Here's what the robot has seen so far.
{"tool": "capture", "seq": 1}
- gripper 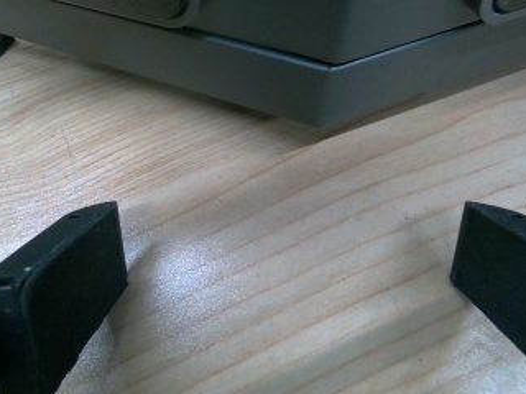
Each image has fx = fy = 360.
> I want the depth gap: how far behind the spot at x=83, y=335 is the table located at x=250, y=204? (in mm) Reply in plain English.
Looks like 70mm.
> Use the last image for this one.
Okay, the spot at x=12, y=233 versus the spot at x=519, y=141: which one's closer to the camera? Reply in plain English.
It's the spot at x=12, y=233.
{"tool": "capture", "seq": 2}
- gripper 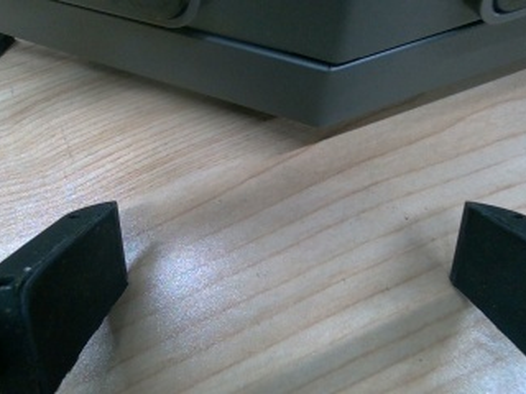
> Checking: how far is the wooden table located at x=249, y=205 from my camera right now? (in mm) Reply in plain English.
Depth: 143mm.
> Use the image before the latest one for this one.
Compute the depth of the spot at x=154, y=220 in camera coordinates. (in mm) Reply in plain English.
I'd estimate 138mm.
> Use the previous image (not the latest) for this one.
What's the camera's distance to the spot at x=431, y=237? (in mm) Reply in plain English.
That's 141mm.
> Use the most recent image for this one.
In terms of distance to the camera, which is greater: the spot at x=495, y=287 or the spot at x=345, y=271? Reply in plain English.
Looks like the spot at x=345, y=271.
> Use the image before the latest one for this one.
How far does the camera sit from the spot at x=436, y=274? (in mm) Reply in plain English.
It's roughly 136mm from the lens.
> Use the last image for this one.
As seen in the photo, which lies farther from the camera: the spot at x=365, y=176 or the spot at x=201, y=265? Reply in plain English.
The spot at x=365, y=176.
